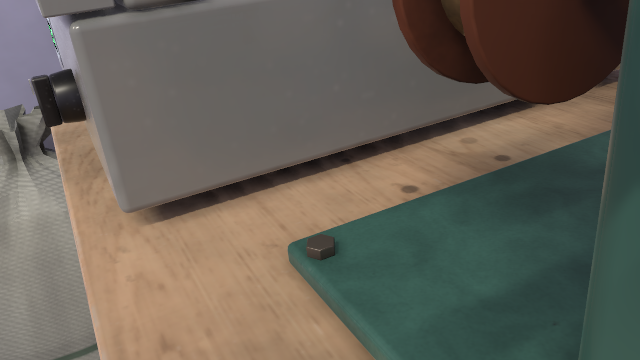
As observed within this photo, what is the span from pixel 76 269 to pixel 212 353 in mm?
1030

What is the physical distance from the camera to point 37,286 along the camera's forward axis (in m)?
1.122

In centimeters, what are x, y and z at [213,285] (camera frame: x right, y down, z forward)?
(-5.5, 5.5, 28.5)

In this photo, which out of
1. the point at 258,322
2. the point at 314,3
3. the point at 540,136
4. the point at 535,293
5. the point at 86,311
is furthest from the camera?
the point at 86,311

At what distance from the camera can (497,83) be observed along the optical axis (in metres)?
0.172

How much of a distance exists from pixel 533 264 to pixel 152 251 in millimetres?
207

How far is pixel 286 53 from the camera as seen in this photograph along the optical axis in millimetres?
340

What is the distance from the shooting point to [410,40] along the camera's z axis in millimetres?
194

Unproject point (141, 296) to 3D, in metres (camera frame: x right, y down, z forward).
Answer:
(-0.092, 0.060, 0.282)

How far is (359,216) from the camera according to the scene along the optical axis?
334 millimetres

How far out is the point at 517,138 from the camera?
1.372 ft

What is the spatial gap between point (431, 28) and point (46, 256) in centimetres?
112.1

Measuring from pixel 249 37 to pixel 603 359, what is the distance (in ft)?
0.840

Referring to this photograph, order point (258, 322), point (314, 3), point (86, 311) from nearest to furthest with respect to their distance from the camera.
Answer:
point (258, 322) < point (314, 3) < point (86, 311)

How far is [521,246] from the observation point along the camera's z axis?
26.5cm

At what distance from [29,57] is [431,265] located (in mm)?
1315

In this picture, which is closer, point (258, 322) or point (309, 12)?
point (258, 322)

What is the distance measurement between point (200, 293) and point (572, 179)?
220mm

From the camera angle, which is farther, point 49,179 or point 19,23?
point 19,23

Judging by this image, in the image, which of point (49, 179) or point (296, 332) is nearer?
point (296, 332)

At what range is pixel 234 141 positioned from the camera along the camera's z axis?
1.129 feet

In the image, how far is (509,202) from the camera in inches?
11.98

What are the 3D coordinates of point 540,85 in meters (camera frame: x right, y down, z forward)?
(0.072, -0.031, 0.180)
